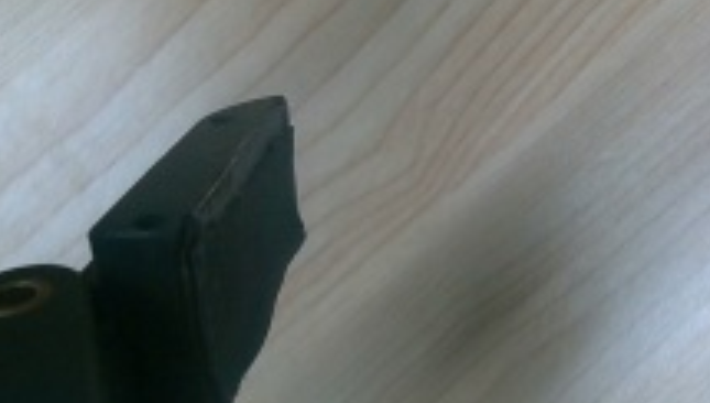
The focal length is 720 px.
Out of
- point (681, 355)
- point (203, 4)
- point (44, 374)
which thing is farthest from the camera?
point (203, 4)

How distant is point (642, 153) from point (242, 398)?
10.3 cm

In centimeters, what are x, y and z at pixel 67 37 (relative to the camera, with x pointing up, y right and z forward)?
(3.8, -6.4, 17.5)

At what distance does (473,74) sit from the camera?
0.531 feet

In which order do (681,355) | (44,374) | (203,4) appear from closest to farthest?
(44,374) < (681,355) < (203,4)

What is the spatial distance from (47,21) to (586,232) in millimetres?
132

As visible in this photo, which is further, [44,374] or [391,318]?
[391,318]

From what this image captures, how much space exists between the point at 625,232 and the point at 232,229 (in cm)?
10.0

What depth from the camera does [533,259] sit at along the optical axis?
0.511ft

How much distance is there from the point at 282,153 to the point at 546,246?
75 millimetres

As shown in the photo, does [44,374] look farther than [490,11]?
No

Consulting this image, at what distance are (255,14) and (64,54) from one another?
1.72 inches

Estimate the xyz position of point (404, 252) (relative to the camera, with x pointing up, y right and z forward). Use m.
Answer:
(-0.011, 0.011, 0.160)

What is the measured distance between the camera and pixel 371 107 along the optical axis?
0.164 metres

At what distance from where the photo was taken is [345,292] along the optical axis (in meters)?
0.160

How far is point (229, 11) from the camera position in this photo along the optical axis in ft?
0.560

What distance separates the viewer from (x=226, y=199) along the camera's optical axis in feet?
0.280

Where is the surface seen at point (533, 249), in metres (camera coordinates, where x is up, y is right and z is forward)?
(-0.011, 0.040, 0.156)

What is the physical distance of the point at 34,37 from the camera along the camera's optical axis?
17.6cm

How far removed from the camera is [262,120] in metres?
0.102

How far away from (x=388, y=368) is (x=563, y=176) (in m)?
0.057

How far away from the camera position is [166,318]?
79 millimetres
